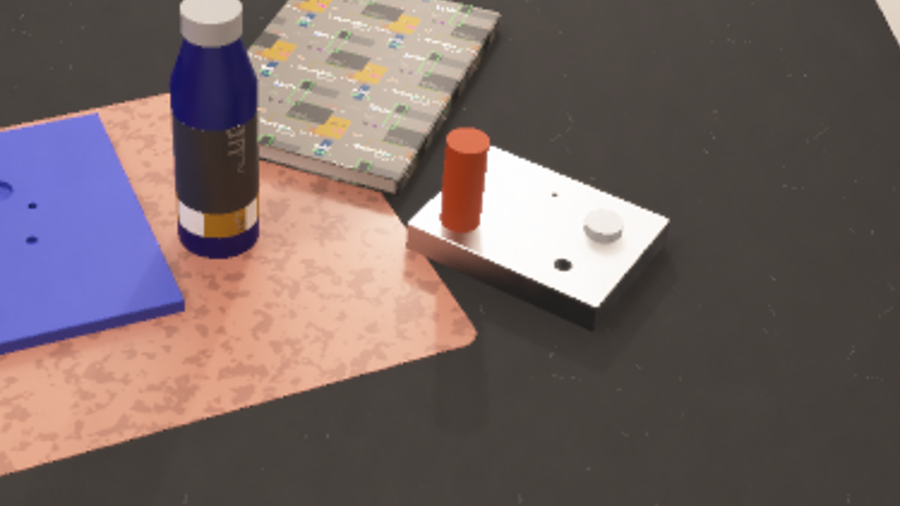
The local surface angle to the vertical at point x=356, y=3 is 90°.
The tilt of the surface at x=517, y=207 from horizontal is 0°.
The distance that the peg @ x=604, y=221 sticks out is 0.3 in.
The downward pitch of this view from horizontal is 40°.
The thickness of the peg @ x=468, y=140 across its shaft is 0.9 in.
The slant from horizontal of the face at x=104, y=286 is 0°.
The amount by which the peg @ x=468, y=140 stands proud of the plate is 2.1 in.
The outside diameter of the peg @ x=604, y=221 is 0.8 in.
